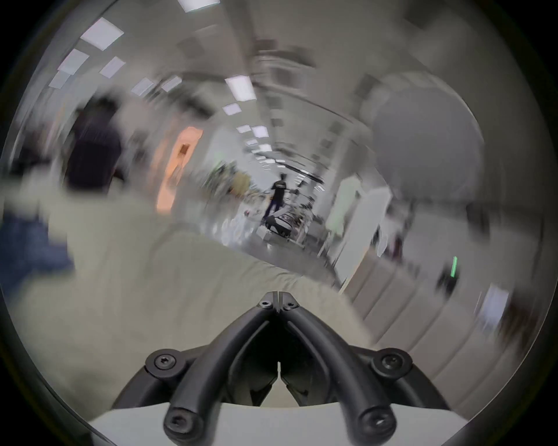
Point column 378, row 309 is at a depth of 63.0 cm.
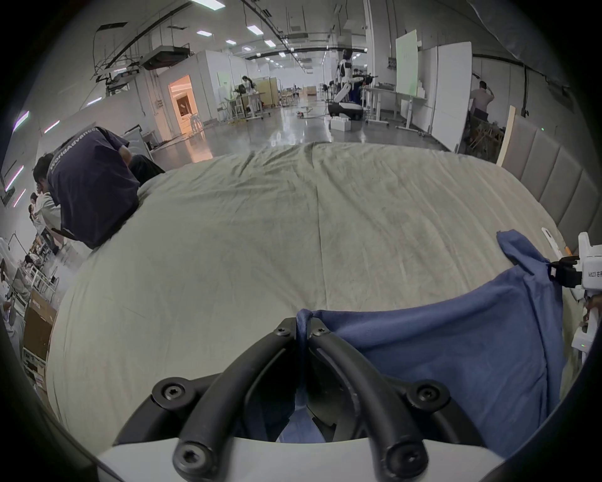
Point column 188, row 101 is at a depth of 408.9 cm.
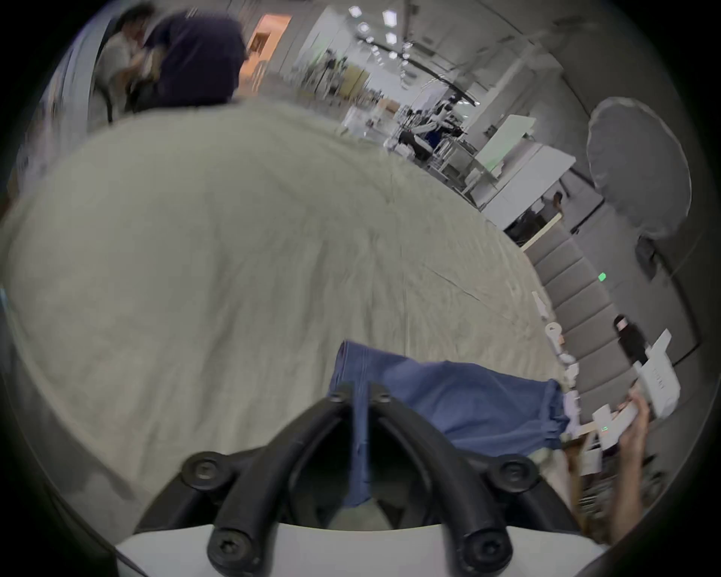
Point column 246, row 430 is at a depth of 12.3 cm.
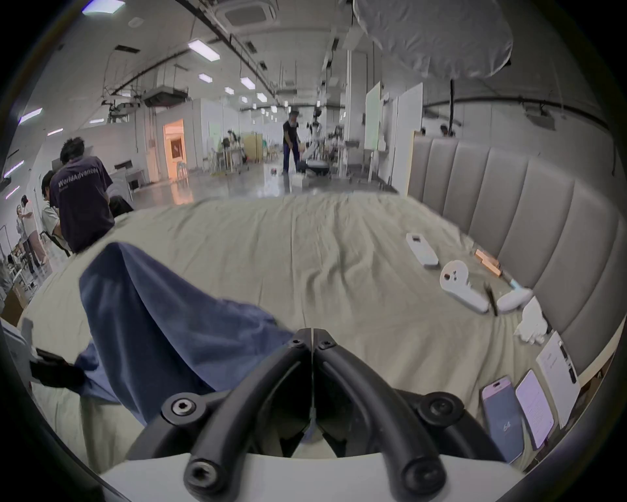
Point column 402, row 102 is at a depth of 211.4 cm.
